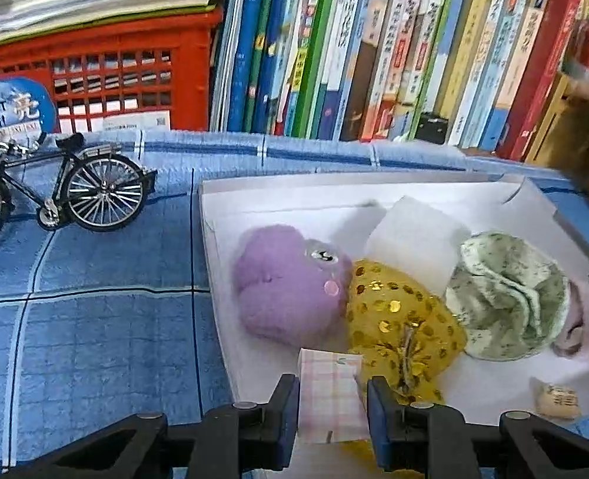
which one is more distant pixel (71, 145) or pixel (25, 295)
Answer:
Pixel (71, 145) lies farther out.
distance from pixel (25, 295) to pixel (30, 266), in cm?
Answer:
It's about 2.7 centimetres.
Order pixel (333, 64) and pixel (30, 266) by distance to the camera: which is closest?
Answer:
pixel (30, 266)
distance from camera to pixel (32, 326), in cm?
Answer:
That's 22.6 centimetres.
Checking: how far is pixel (514, 378) from my camera right now, in cm?
Answer:
About 23.5 centimetres from the camera.
